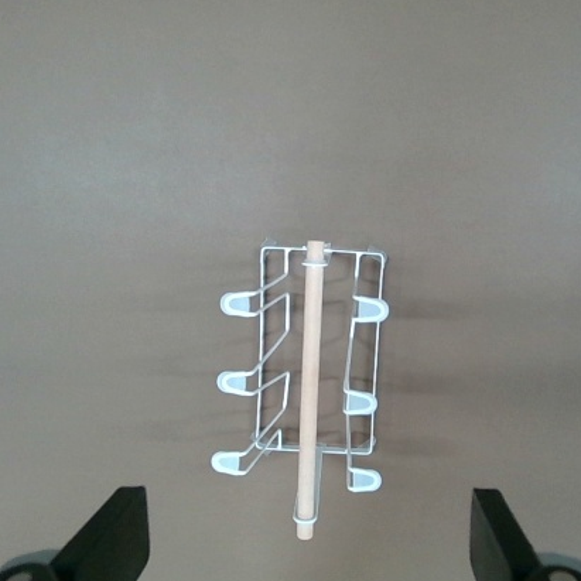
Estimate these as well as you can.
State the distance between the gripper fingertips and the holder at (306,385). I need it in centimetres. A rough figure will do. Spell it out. Twenty-eight centimetres.
